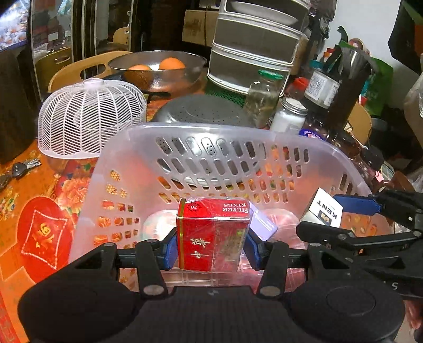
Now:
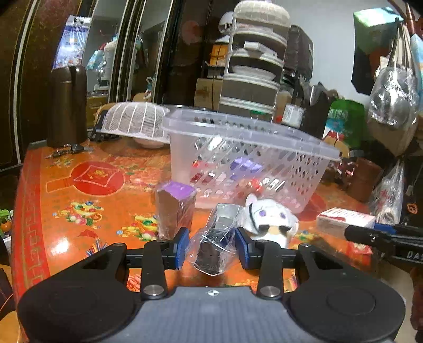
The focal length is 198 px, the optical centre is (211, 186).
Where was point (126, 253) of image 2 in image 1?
on the gripper
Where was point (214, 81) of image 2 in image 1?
[207, 13]
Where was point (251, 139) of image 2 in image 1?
hidden
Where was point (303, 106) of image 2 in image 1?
[338, 76]
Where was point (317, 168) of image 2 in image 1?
hidden
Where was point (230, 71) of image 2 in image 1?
[229, 9]
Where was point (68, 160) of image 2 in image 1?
[13, 198]
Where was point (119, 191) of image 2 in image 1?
hidden
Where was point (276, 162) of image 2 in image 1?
hidden
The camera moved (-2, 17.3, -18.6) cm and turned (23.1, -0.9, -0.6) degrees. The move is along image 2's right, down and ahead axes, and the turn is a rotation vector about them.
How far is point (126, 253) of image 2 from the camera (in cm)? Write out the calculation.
Match in image 1: it moves with the camera, so can't triangulate
Depth by eye ≈ 9.2 cm
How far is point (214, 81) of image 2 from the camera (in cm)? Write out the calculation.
Match in image 1: (207, 13)
Lens distortion: too large to triangulate
Depth by eye ≈ 127.7 cm
